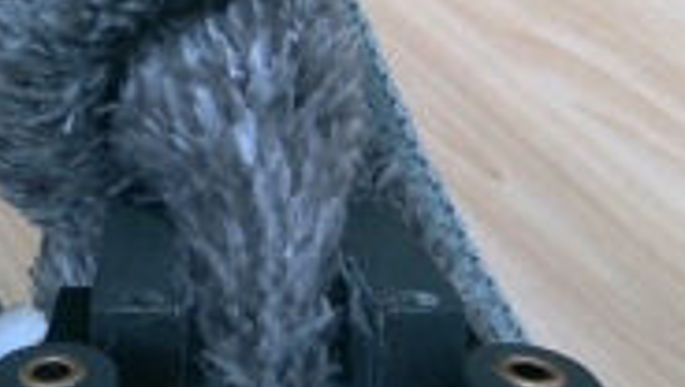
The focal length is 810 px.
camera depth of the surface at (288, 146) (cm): 8.5
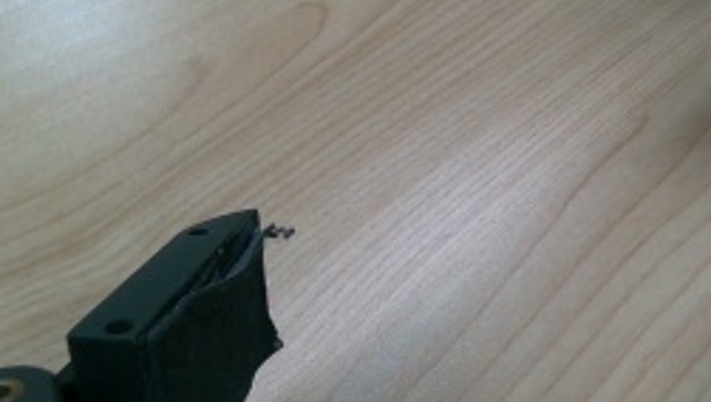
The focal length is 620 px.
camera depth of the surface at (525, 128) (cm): 17.4
